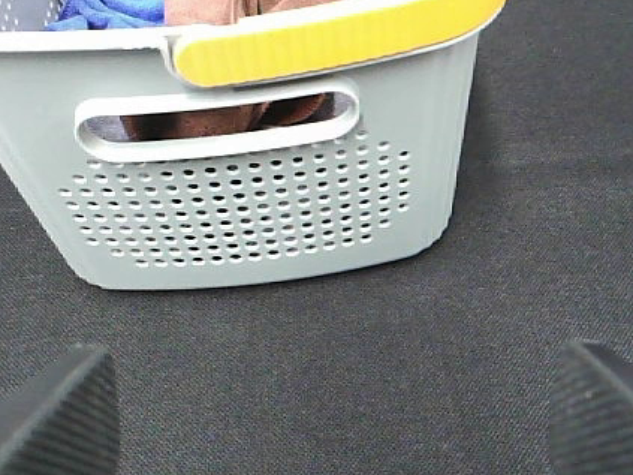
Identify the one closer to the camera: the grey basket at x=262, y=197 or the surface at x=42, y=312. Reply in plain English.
Between the grey basket at x=262, y=197 and the surface at x=42, y=312, the one more in the foreground is the grey basket at x=262, y=197.
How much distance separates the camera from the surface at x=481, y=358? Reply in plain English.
The distance between the camera and the surface at x=481, y=358 comes out to 39.3 cm.
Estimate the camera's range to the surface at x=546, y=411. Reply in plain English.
Measured from the camera, the surface at x=546, y=411 is 37.2 cm away.
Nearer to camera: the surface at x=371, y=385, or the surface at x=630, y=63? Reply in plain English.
Between the surface at x=371, y=385 and the surface at x=630, y=63, the one closer to the camera is the surface at x=371, y=385.
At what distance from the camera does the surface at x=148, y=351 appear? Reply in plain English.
From where the picture was taken, the surface at x=148, y=351 is about 41.2 cm away.
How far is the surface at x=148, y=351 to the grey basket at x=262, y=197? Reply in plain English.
The direct distance between the surface at x=148, y=351 and the grey basket at x=262, y=197 works out to 11.6 cm.
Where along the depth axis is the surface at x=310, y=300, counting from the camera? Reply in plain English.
Along the camera's viewing axis, the surface at x=310, y=300 is 42.4 cm out.
